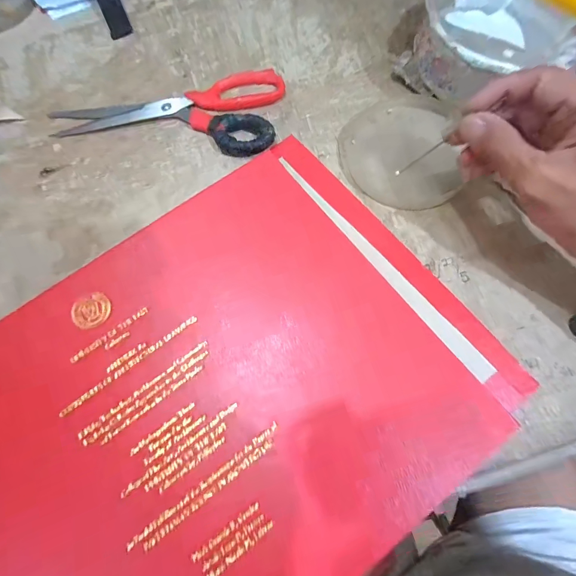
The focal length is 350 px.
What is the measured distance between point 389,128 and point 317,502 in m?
0.331

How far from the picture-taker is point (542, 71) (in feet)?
0.713

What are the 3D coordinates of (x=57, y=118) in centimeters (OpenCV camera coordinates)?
(-24.0, -17.6, 36.6)

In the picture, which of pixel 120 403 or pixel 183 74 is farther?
pixel 183 74

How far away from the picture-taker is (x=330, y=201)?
32.2 centimetres

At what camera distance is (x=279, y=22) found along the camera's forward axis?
39.2 cm

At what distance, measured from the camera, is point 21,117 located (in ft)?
1.198

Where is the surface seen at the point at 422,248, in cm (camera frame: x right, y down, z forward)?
(11.7, -3.4, 30.6)

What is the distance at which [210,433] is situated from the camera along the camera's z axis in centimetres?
25.8

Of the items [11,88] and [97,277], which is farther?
[11,88]

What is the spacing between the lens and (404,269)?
29.7 centimetres

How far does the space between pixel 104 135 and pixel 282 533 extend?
15.25 inches

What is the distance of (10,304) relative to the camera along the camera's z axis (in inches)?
12.08

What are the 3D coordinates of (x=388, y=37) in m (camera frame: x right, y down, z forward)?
(0.107, -0.266, 0.376)

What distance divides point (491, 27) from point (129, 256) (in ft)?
1.369

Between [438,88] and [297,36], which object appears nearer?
[438,88]

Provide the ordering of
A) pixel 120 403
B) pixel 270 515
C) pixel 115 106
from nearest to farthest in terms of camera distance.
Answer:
pixel 270 515 → pixel 120 403 → pixel 115 106

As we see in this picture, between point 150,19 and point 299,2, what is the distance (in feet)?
0.557

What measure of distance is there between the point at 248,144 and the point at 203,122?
0.052 meters

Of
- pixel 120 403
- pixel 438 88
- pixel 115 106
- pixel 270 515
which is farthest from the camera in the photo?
pixel 115 106

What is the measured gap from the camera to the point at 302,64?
375 mm

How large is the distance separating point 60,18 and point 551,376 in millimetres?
625

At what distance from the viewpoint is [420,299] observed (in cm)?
28.8
